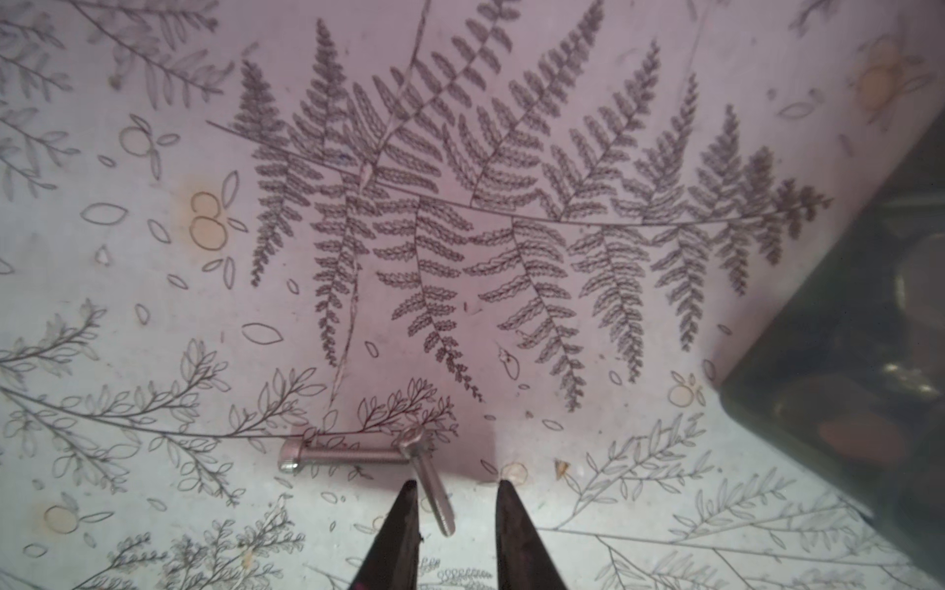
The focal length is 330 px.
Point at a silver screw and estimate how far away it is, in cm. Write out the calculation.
Position in the image: (415, 437)
Edges: (408, 428), (455, 529)
Apparent size = sqrt((455 - 408)^2 + (529 - 428)^2) = 111 px
Physical size ≈ 3.6 cm
Depth = focal length * physical size / apparent size = 330 * 3.6 / 111 = 10.7 cm
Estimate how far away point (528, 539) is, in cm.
7.1
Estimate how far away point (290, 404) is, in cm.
9.4
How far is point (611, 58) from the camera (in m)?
0.08
